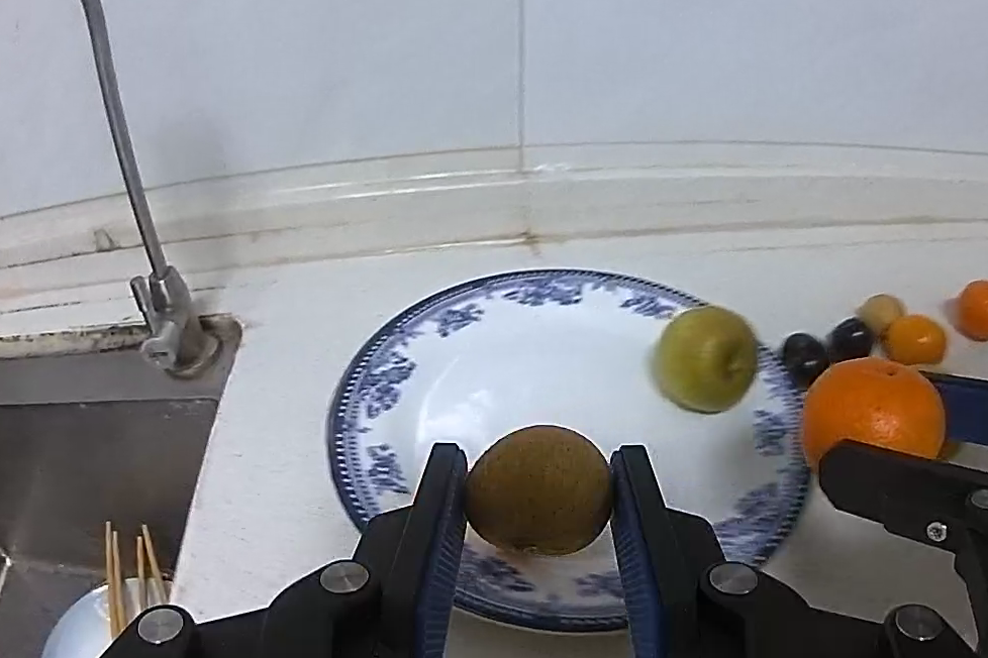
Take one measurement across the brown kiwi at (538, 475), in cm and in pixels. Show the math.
Physical size ≈ 2.5 cm
Endpoints: (537, 425), (540, 555)
Apparent size = √((540 − 537)² + (555 − 425)²) = 130 px
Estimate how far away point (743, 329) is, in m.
0.28
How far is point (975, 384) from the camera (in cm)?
14.3
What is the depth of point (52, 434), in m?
0.28
